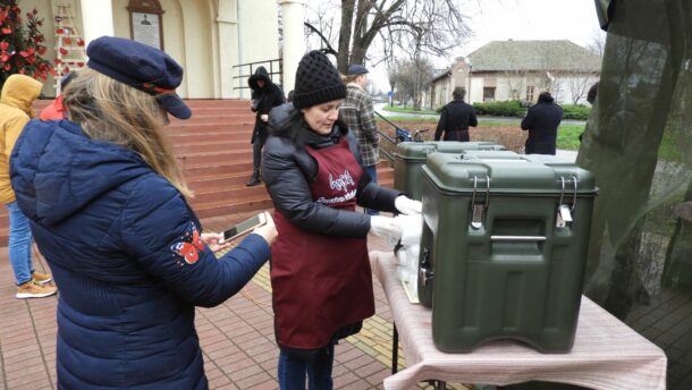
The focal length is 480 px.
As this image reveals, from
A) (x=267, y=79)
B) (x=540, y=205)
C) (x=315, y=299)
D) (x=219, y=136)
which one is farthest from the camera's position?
(x=219, y=136)

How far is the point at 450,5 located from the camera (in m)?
16.2

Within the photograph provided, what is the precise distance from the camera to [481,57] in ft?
201

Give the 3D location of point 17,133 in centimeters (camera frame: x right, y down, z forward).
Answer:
(-270, -51, 394)

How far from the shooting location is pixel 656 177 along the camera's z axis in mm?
2168

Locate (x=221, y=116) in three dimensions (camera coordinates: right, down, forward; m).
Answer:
(-2.58, -1.64, 9.96)

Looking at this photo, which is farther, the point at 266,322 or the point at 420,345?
the point at 266,322

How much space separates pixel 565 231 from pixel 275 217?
1243mm

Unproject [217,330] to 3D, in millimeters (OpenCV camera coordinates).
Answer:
(-1015, 1069, 3777)

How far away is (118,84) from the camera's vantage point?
49.6 inches

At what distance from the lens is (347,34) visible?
18.7 m

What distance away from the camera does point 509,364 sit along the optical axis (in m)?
1.46

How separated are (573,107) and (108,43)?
3715 centimetres

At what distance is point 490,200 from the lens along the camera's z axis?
4.50ft

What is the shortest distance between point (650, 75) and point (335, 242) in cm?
166

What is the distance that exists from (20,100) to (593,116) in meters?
4.39

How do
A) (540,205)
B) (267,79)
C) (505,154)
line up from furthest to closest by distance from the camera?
(267,79)
(505,154)
(540,205)

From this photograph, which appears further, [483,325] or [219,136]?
[219,136]

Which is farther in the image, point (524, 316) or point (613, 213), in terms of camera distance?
point (613, 213)

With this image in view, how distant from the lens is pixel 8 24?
26.7ft

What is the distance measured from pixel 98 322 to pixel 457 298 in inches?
40.4

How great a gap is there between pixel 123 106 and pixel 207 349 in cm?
263

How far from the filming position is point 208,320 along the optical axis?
395 cm
